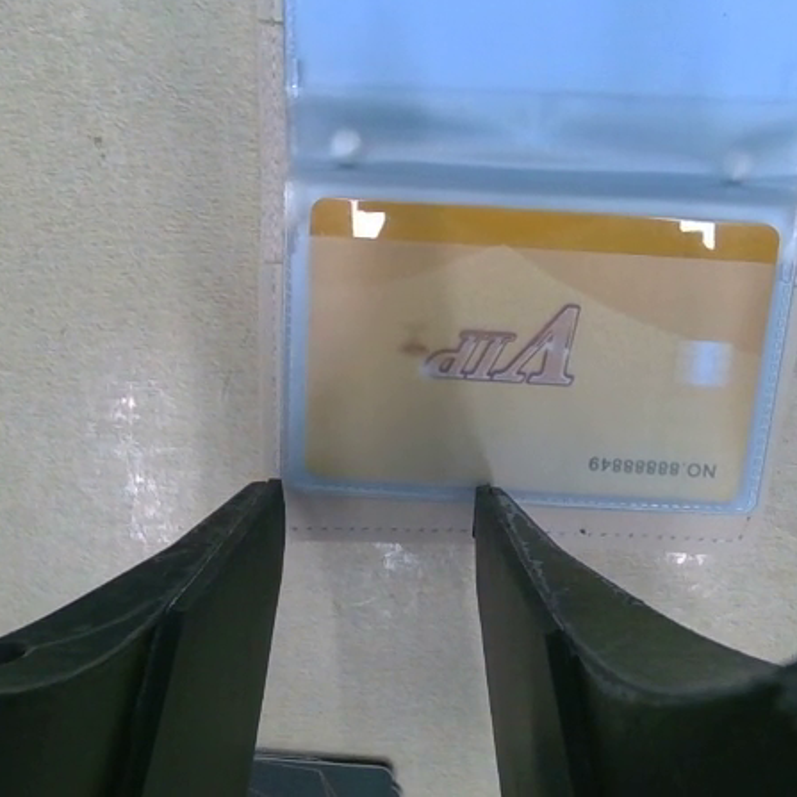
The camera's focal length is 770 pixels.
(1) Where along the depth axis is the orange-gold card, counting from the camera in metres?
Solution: 0.151 metres, roughly.
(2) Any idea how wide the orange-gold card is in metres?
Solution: My estimate is 0.057 metres.
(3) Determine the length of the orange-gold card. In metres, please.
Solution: close to 0.092 metres
